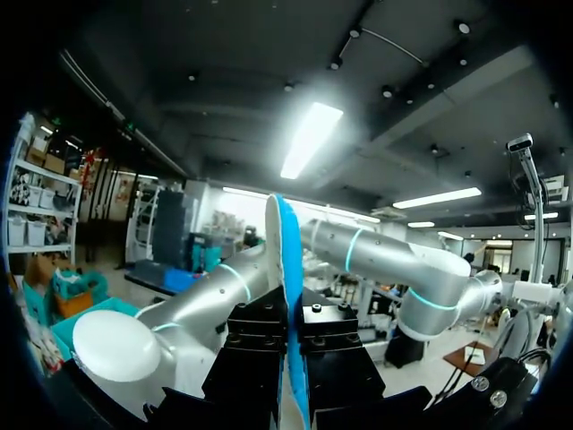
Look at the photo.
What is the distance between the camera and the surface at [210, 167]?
approx. 465 cm
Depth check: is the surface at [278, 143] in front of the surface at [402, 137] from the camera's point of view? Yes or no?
no
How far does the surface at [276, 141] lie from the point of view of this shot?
approx. 329 cm
